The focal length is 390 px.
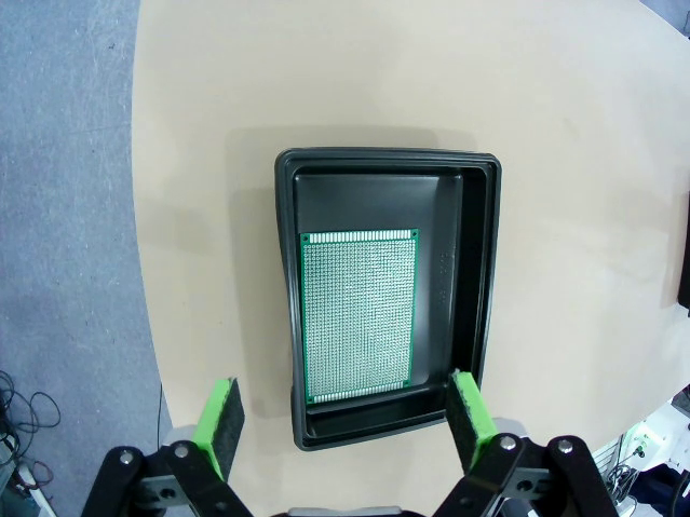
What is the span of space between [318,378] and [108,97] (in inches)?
41.23

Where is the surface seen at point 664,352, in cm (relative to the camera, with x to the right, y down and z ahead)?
(47.3, 13.7, 42.4)

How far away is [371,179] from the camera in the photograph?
232 millimetres

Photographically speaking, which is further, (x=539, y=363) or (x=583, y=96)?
(x=539, y=363)

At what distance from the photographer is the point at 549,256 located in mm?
301

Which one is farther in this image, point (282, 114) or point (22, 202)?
point (22, 202)

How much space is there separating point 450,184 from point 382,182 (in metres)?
0.048

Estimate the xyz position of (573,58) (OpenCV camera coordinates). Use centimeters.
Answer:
(20.3, -17.9, 27.2)

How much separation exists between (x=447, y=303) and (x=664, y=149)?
353 millimetres

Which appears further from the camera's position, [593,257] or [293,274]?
[593,257]

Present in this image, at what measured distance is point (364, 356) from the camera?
0.262 meters

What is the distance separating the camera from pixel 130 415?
1.085 metres

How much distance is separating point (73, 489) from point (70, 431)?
0.324 meters

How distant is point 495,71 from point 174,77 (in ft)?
0.723

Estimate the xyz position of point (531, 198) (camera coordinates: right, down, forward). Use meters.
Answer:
(0.148, -0.049, 0.284)

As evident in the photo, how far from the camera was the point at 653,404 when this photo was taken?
1.487 ft

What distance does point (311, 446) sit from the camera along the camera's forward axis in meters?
0.234

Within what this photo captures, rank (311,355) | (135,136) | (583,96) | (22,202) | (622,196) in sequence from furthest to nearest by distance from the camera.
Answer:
(22,202) → (622,196) → (583,96) → (311,355) → (135,136)

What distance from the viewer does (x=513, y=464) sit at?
86 mm

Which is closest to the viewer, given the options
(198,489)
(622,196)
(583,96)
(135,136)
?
(198,489)

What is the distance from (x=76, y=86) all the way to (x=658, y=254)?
133.2 centimetres

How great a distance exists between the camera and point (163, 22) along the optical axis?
7.22 inches

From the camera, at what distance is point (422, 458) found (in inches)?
12.13
